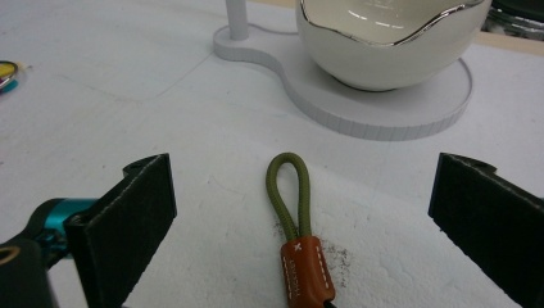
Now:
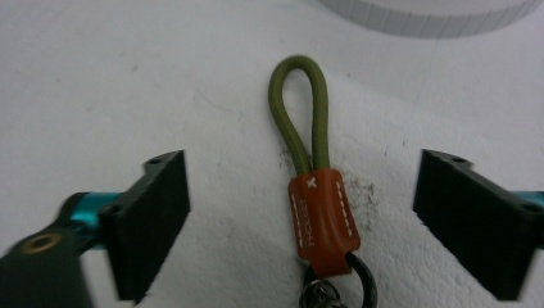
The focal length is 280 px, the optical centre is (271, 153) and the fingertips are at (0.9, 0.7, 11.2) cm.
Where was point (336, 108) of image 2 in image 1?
[317, 191]
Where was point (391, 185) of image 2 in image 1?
[360, 250]
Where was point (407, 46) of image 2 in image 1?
[368, 146]
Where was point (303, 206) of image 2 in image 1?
[291, 265]
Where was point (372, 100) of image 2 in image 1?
[343, 185]
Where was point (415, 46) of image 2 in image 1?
[373, 146]
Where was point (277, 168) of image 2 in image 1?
[272, 237]
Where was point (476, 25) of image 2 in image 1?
[414, 133]
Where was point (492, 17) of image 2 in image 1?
[423, 128]
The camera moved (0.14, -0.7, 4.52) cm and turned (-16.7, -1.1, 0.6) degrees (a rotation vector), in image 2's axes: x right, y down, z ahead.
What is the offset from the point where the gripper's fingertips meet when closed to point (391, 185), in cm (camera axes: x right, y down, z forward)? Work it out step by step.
Same point in image 1: (360, 250)
Lens distortion: small
Without the rotation = (360, 250) rotated by (16.7, 1.1, -0.6) degrees = (362, 164)
Disparity in x = 362 − 391 = -29 px
Pixels from centre = 362 − 271 = 91 px
Depth = (focal length × move right − pixels from centre × move ahead) ÷ disparity = (280 × 0.14 − 91 × 4.52) ÷ (-29) = (39.2 − 411.32) ÷ (-29) = -372.12 ÷ (-29) = 12.8 cm
Right of the camera = (x − centre x) × depth ÷ focal length = (391 − 271) × 12.8 ÷ 280 = 5.5 cm
Down from the camera = (y − centre y) × depth ÷ focal length = (185 − 153) × 12.8 ÷ 280 = 1.5 cm
Offset = (right, down, depth) − fingertips = (5.5, 1.5, 12.8) − (0.9, 0.7, 11.2) = (4.6, 0.8, 1.6) cm
Between the fingers? maybe
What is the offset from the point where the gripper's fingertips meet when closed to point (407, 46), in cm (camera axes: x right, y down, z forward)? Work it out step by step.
Same point in image 1: (368, 146)
Lens distortion: small
Without the rotation = (368, 146) rotated by (16.7, 1.1, -0.6) degrees = (379, 60)
Disparity in x = 379 − 407 = -28 px
Pixels from centre = 379 − 271 = 108 px
Depth = (focal length × move right − pixels from centre × move ahead) ÷ disparity = (280 × 0.14 − 108 × 4.52) ÷ (-28) = (39.2 − 488.16) ÷ (-28) = -448.96 ÷ (-28) = 16.0 cm
Right of the camera = (x − centre x) × depth ÷ focal length = (407 − 271) × 16.0 ÷ 280 = 7.8 cm
Down from the camera = (y − centre y) × depth ÷ focal length = (46 − 153) × 16.0 ÷ 280 = -6.1 cm
Offset = (right, down, depth) − fingertips = (7.8, -6.1, 16.0) − (0.9, 0.7, 11.2) = (6.9, -6.8, 4.8) cm
Between the fingers? no
